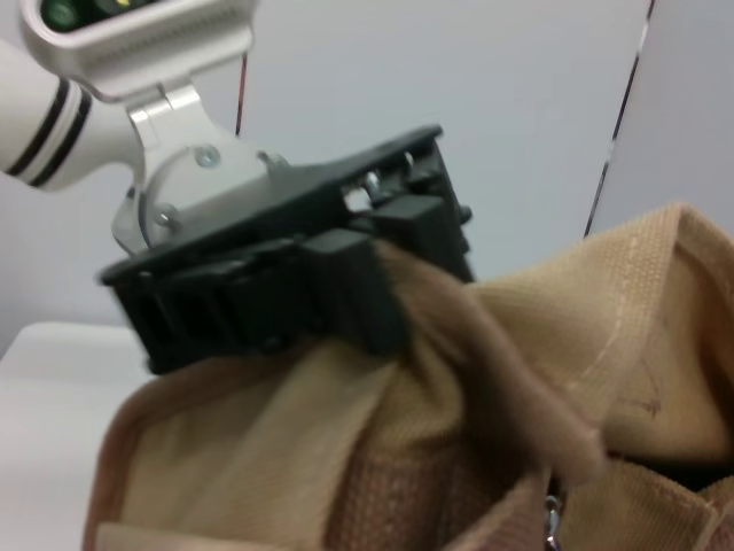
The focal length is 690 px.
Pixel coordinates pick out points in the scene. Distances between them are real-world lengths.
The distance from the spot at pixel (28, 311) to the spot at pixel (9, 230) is 8.8cm.
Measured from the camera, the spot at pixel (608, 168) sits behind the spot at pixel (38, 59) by 52.9cm.
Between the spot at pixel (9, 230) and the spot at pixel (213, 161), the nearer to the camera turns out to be the spot at pixel (213, 161).
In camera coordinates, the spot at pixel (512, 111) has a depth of 75.7cm.
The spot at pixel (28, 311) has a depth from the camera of 72.1cm.
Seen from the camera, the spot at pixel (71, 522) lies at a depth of 48.0cm.
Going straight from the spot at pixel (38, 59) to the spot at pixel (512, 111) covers 57.5cm.
